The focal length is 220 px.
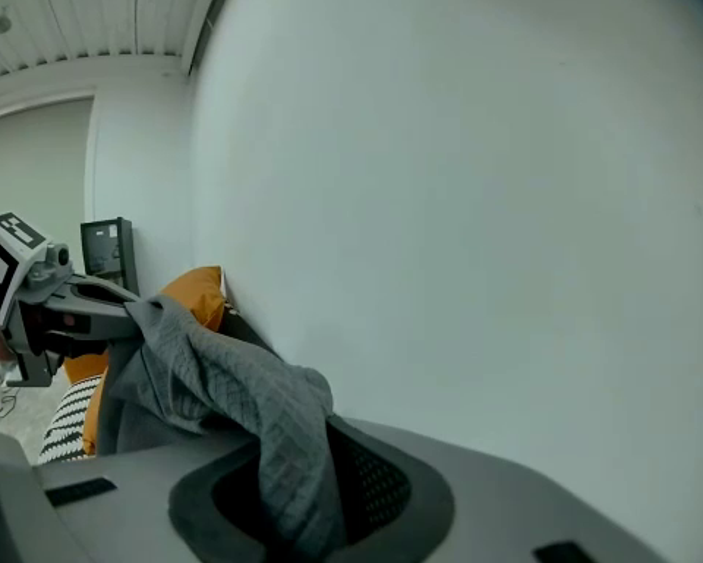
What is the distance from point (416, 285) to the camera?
0.746 feet

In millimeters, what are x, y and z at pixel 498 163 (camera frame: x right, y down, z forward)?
(121, -98, 162)

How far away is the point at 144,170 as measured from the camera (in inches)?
58.42

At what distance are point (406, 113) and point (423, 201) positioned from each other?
3.90 inches

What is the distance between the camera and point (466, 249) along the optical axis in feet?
0.623

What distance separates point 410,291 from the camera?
0.233 meters

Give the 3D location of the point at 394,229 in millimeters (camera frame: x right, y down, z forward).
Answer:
(47, -57, 243)

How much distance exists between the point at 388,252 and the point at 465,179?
107 millimetres

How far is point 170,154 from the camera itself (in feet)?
5.258

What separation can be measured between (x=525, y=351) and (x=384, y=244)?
0.173 metres

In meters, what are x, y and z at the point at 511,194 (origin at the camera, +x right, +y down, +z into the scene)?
(0.128, -0.072, 0.159)

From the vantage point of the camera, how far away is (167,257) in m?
1.778

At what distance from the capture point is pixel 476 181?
0.178 m

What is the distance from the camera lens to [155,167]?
1.547 m

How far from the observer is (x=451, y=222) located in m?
0.198
